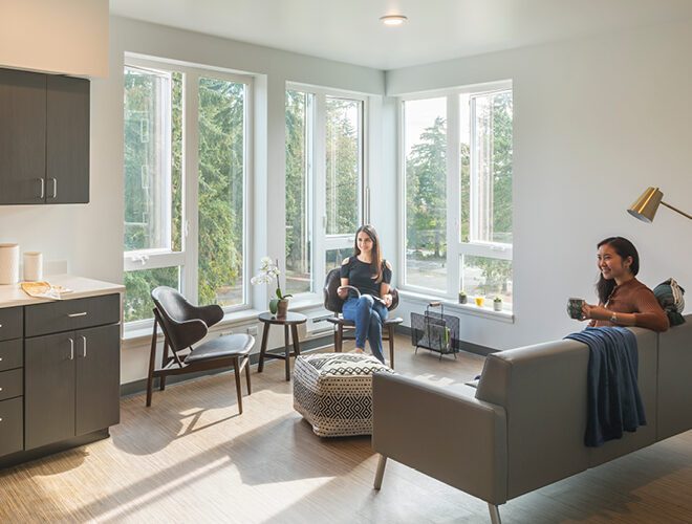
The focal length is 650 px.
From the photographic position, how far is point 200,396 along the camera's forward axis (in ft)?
15.0

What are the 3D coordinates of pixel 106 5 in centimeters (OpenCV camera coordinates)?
(-137, -146, 370)

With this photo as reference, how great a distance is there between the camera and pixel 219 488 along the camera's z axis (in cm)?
321

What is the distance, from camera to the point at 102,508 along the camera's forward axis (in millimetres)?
3004

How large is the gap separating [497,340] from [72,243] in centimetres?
347

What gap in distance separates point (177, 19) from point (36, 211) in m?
1.58

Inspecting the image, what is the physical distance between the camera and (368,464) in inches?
137

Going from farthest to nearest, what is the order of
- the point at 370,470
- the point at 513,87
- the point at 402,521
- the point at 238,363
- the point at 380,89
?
1. the point at 380,89
2. the point at 513,87
3. the point at 238,363
4. the point at 370,470
5. the point at 402,521

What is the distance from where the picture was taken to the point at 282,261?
551cm

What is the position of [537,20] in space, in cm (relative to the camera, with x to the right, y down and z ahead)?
(127, -161, 430)

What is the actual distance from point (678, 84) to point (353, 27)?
2.23 metres

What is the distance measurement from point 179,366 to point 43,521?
1386 mm

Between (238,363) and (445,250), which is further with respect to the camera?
(445,250)

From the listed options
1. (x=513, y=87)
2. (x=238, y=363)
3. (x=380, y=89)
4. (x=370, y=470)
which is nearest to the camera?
(x=370, y=470)

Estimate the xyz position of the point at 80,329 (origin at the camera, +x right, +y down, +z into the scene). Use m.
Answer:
(-1.46, 0.37, 3.56)

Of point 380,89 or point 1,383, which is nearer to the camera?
point 1,383

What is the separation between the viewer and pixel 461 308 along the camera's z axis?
582 cm

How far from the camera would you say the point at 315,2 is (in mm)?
3898

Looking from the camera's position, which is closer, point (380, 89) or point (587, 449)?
point (587, 449)

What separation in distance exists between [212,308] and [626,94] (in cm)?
331

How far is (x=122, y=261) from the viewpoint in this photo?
4.43m

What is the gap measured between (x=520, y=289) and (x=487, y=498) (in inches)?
118

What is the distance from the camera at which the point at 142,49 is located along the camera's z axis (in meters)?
4.44
